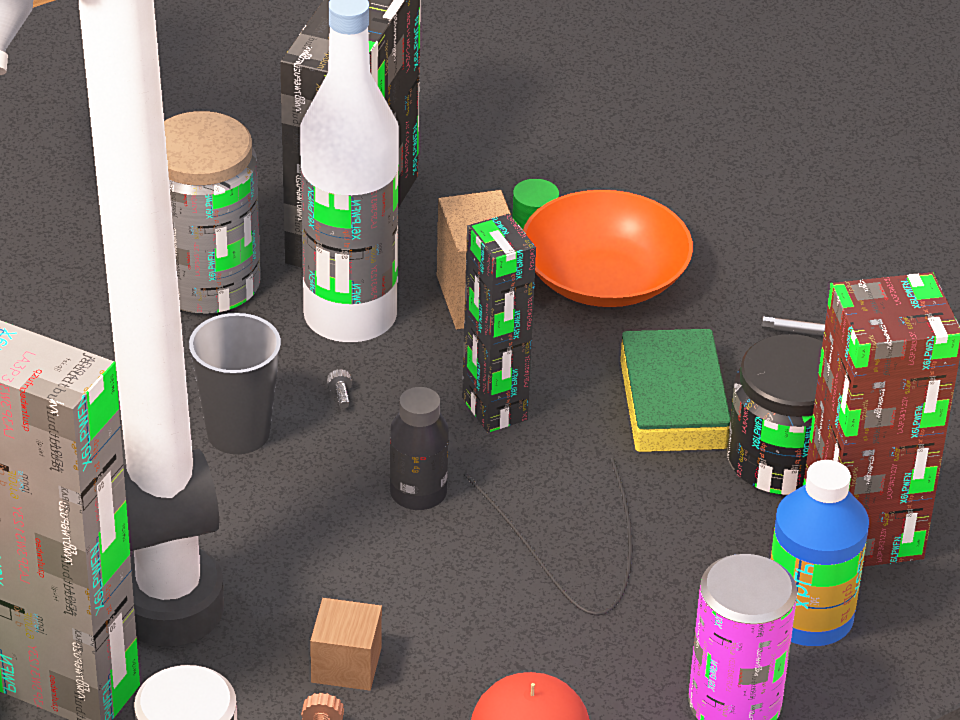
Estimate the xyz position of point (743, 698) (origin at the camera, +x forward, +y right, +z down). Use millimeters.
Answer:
(2022, 182, 234)

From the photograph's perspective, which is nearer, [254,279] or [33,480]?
[33,480]

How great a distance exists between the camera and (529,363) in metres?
2.25

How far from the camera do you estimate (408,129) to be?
246.2cm

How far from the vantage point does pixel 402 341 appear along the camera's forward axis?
7.749ft

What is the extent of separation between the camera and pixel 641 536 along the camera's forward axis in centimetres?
220.1

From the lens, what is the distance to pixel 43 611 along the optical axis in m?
1.98

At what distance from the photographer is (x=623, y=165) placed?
2.54m

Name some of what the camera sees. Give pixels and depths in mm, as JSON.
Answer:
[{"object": "can", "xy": [742, 639], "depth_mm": 1984}, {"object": "bowl", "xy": [608, 247], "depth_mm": 2453}]

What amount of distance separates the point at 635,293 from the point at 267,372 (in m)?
0.33

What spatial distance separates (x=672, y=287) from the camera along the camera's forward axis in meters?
2.42

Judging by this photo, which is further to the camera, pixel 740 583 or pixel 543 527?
pixel 543 527

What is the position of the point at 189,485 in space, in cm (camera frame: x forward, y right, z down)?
(203.4, -20.2, 8.7)

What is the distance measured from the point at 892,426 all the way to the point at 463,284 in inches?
16.27

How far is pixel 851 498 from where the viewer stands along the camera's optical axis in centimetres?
206.7

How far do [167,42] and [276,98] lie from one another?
0.434 feet

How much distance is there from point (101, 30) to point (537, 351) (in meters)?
0.64

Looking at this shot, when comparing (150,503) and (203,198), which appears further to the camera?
(203,198)
